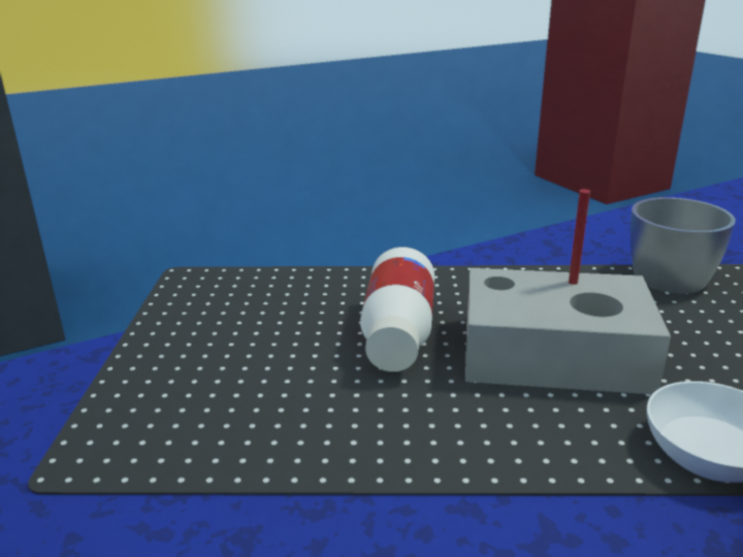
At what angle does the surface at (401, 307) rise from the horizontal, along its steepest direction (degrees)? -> approx. 28°
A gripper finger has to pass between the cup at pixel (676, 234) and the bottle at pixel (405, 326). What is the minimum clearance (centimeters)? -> approx. 15.1 centimeters
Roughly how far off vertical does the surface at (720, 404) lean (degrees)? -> approx. 31°
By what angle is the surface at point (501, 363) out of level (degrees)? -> approx. 90°
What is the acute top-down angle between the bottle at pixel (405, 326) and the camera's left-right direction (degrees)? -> approx. 84°
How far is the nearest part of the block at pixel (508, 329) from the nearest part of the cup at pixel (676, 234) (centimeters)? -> approx. 5.6 centimeters
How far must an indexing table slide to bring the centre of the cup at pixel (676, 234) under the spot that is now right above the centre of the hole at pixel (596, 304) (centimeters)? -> approx. 14.3 centimeters
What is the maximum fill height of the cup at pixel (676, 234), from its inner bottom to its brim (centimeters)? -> approx. 4.9 centimeters
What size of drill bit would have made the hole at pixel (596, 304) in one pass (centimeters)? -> approx. 3.0 centimeters
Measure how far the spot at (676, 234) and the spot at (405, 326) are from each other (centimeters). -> approx. 21.2 centimeters
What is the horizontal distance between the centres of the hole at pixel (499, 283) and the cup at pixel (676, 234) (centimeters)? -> approx. 16.5 centimeters
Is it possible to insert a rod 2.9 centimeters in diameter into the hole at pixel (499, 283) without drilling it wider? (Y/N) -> N
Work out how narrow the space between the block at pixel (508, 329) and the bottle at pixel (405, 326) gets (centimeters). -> approx. 2.2 centimeters
